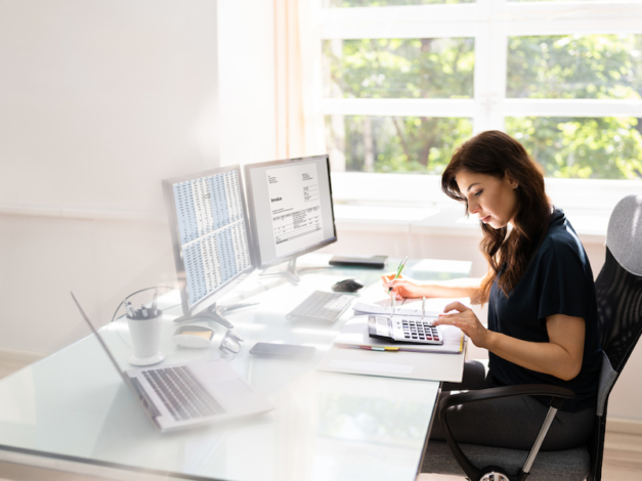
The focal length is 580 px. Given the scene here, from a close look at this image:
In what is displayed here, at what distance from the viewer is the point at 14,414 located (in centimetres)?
44

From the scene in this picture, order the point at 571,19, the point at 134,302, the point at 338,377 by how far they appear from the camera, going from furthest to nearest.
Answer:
the point at 571,19
the point at 338,377
the point at 134,302

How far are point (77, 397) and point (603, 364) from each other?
1085 mm

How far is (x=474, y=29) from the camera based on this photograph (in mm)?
2464

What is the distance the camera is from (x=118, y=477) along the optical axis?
0.41 meters

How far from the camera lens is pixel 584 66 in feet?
7.86

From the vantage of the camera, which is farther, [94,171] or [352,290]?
[352,290]

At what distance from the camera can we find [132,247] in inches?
14.2

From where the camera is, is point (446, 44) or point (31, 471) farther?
point (446, 44)

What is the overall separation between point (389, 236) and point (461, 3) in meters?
1.04

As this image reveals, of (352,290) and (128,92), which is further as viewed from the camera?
(352,290)

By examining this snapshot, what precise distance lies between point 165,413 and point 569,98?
2.19 m

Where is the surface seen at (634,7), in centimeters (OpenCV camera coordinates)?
(122, -91, 228)

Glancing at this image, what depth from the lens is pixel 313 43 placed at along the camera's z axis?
247cm

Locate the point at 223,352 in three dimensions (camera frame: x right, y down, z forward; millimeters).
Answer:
(-206, 237, 1235)

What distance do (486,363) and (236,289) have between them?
77cm

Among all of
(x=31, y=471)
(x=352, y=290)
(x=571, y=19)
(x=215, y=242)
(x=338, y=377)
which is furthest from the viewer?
(x=571, y=19)

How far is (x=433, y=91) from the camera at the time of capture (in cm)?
256

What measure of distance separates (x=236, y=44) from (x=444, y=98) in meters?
0.96

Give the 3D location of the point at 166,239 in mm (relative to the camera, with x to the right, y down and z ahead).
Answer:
(-104, 0, 393)

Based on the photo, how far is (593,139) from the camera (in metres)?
2.43

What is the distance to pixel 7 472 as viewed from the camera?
31cm

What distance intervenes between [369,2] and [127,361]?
6.91ft
